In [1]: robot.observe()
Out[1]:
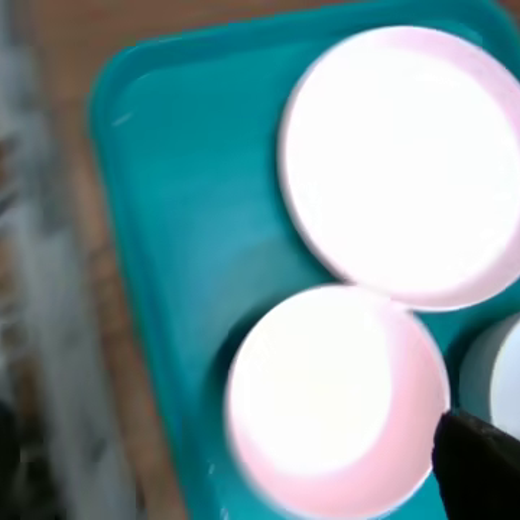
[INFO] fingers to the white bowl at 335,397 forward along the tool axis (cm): 15
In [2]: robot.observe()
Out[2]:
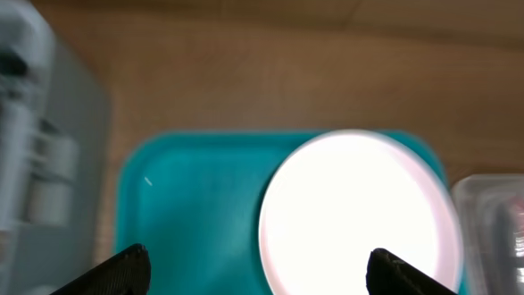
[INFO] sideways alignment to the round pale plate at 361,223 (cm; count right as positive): 10
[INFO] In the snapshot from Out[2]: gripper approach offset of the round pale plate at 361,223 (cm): 14
